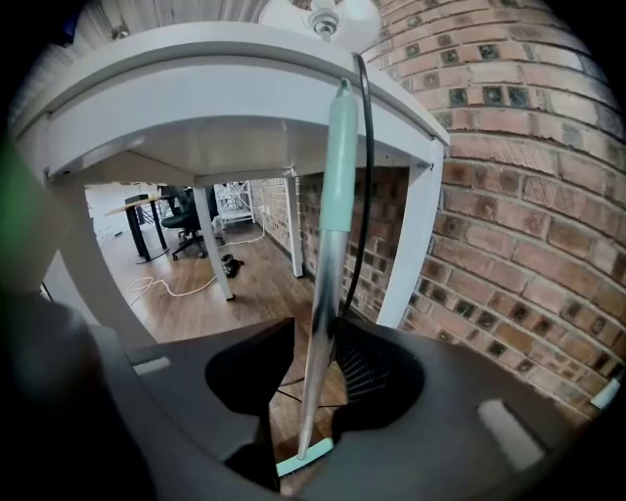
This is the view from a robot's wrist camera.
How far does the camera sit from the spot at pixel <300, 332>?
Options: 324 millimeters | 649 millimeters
649 millimeters
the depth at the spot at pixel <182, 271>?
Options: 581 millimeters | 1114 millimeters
1114 millimeters
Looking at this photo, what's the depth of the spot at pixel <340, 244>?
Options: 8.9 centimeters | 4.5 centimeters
8.9 centimeters
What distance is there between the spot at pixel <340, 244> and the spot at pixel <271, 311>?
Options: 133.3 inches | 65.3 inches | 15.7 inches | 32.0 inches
32.0 inches
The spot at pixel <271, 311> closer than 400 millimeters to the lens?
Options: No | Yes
No
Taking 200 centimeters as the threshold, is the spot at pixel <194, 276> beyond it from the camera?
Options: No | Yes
No
